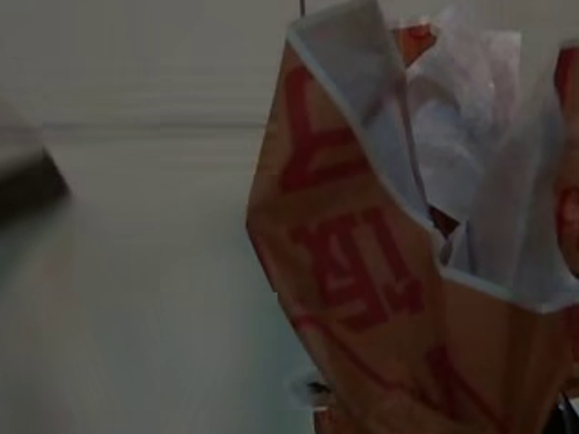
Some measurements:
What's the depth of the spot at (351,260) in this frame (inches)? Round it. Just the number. 3
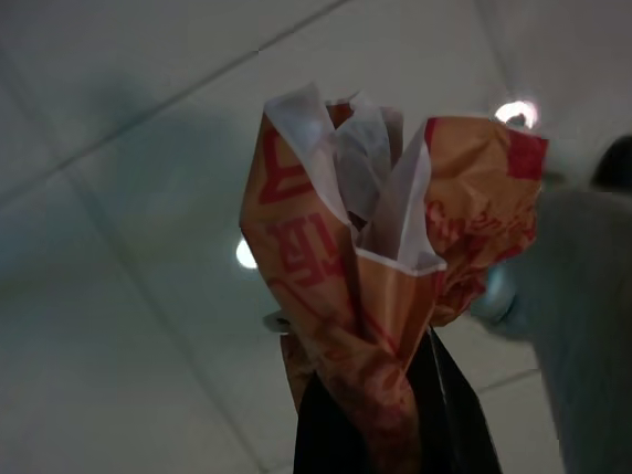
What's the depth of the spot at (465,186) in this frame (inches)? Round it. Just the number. 3
